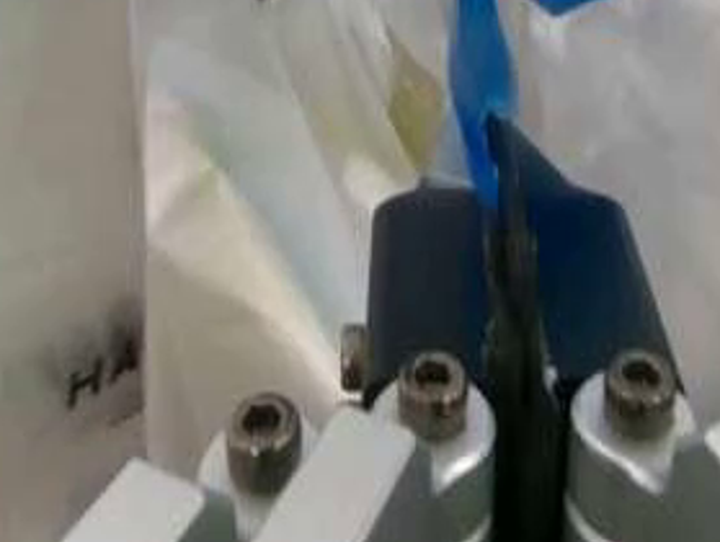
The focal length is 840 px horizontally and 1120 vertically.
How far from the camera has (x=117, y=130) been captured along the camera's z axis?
0.908 ft

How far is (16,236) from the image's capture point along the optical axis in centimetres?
27.2

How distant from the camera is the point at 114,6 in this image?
0.256 m

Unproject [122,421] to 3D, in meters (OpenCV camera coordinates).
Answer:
(-0.091, 0.043, 0.337)

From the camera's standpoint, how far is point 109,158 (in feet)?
0.921

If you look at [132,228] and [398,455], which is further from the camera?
[132,228]

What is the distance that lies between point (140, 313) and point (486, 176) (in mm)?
219

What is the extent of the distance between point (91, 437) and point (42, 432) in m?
0.021

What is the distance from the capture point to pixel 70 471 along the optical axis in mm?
330

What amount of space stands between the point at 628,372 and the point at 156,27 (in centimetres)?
20.1

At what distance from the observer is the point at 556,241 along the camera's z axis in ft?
0.369

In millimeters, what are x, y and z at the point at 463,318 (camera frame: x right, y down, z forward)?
(13, 4, 104)

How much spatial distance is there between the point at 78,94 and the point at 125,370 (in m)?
0.094

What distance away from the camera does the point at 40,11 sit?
24.3cm

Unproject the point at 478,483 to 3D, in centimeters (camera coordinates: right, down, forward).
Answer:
(1.3, 1.7, 9.0)

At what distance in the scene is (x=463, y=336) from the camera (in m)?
0.101

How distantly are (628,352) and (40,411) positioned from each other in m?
0.259

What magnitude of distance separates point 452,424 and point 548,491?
0.014m

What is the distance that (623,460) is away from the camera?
3.39 inches
